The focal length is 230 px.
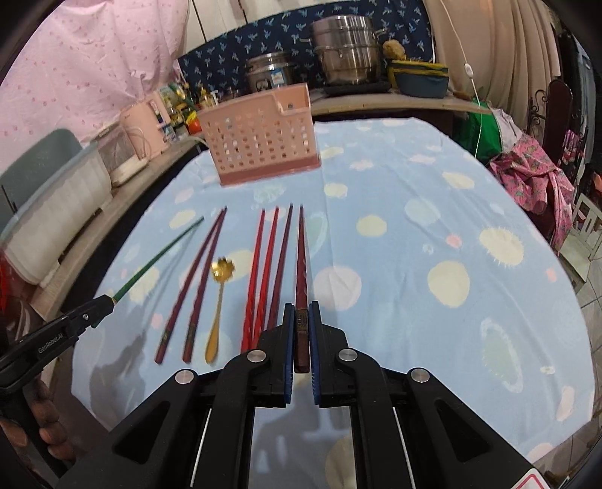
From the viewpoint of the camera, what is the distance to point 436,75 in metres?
0.542

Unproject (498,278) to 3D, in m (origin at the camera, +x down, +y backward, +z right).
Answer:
(0.025, -0.168, 0.194)

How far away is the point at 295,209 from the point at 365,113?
610 millimetres

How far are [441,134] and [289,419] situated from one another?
0.599m

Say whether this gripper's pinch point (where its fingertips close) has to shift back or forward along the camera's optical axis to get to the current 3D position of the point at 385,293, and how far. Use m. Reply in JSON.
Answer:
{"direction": "forward", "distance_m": 0.064}

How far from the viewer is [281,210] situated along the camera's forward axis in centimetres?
30.9

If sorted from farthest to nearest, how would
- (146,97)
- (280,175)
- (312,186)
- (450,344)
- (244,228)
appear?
(146,97) > (280,175) > (312,186) > (244,228) > (450,344)

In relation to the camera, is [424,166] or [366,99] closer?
[424,166]

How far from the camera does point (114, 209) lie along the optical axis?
408 mm

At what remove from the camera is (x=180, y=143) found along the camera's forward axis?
2.304 ft

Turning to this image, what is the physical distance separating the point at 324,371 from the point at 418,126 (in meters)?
0.614

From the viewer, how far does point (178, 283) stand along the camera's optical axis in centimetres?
25.7

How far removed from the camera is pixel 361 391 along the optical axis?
5.7 centimetres

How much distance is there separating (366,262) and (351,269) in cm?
1.7

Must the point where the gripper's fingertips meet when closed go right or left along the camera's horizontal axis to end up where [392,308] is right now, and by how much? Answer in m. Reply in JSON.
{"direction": "right", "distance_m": 0.075}

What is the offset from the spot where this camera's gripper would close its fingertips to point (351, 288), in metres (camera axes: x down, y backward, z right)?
(-0.005, -0.076, 0.043)

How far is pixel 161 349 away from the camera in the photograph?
0.627ft

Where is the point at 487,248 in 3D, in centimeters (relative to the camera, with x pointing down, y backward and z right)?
(-0.5, -19.5, 20.2)

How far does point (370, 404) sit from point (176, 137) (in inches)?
44.80

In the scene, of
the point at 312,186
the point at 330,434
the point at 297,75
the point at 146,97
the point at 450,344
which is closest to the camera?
the point at 330,434

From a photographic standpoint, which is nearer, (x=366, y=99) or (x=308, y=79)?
(x=366, y=99)

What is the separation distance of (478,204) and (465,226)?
0.198ft

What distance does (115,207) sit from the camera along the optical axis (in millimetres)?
424

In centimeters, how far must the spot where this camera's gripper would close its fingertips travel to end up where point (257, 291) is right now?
10.6

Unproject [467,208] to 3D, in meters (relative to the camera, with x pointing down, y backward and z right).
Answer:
(-0.057, -0.240, 0.211)

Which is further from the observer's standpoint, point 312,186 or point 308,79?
point 308,79

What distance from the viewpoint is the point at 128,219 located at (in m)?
0.446
